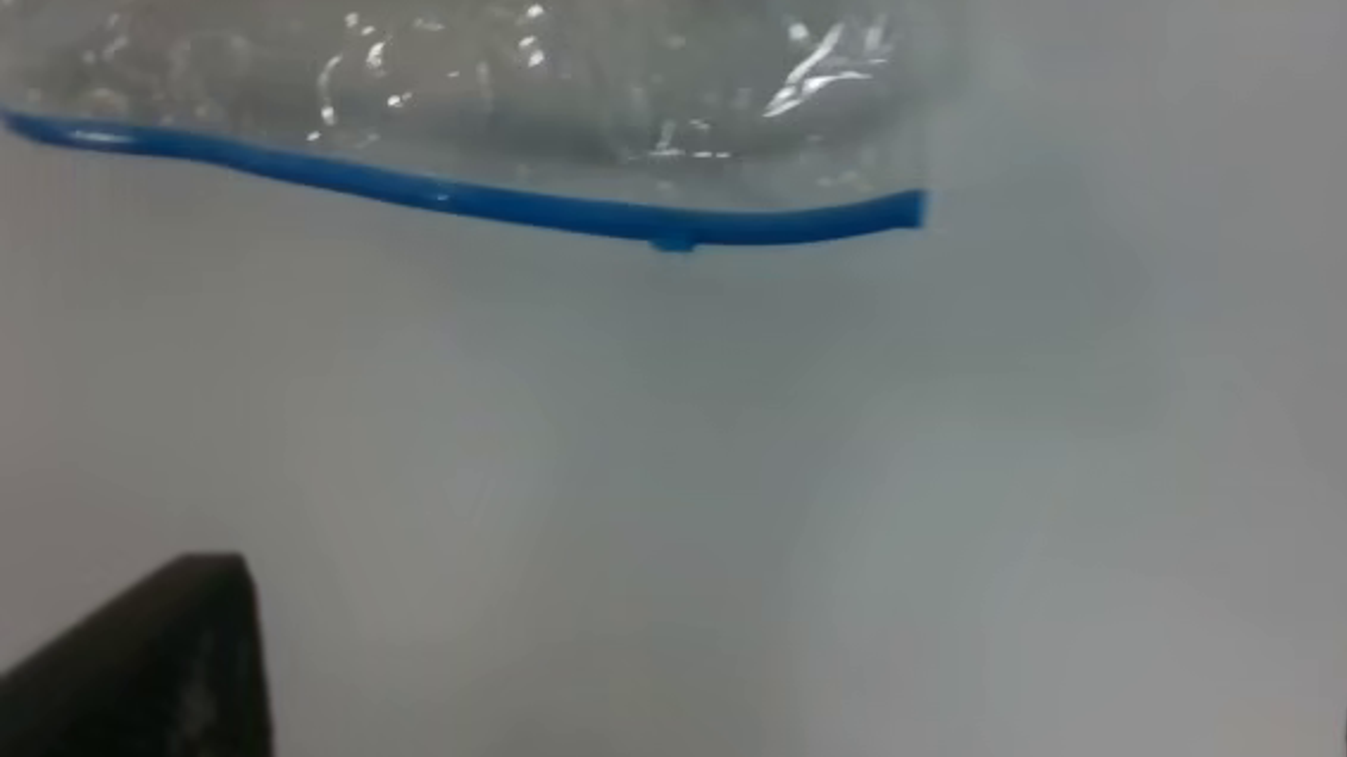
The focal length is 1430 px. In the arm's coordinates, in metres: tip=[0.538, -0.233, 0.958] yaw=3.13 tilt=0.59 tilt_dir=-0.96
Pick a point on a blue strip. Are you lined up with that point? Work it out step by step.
Blue strip: pixel (674, 229)
Going straight down, the gripper lands at: (1141, 482)
Error right in the image ≈ -0.114 m
Error up in the image ≈ 0.065 m
Image right, in the arm's axes = (cos(yaw), sin(yaw)) = (cos(3.13), sin(3.13)) = (-1.000, 0.012)
Image up, in the arm's axes = (-sin(yaw), cos(yaw)) = (-0.012, -1.000)
Move = error right × image right + error up × image up = -0.114 × (-1.000, 0.012) + 0.065 × (-0.012, -1.000) = (0.113, -0.066) m
Goal = tip + move = (0.538, -0.233) + (0.113, -0.066) = (0.651, -0.299) m
Length of the move = √(0.113² + (-0.066)²) = 0.131 m
Lined up (within 0.02 m)? 0.131 ≥ 0.02, so no
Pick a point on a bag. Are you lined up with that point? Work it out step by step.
Bag: pixel (605, 3)
Going straight down, the gripper lands at: (1141, 482)
Error right in the image ≈ -0.144 m
Error up in the image ≈ 0.132 m
Image right, in the arm's axes = (cos(yaw), sin(yaw)) = (cos(3.13), sin(3.13)) = (-1.000, 0.012)
Image up, in the arm's axes = (-sin(yaw), cos(yaw)) = (-0.012, -1.000)
Move = error right × image right + error up × image up = -0.144 × (-1.000, 0.012) + 0.132 × (-0.012, -1.000) = (0.142, -0.134) m
Goal = tip + move = (0.538, -0.233) + (0.142, -0.134) = (0.680, -0.367) m
Length of the move = √(0.142² + (-0.134)²) = 0.195 m
Lined up (within 0.02 m)? 0.195 ≥ 0.02, so no
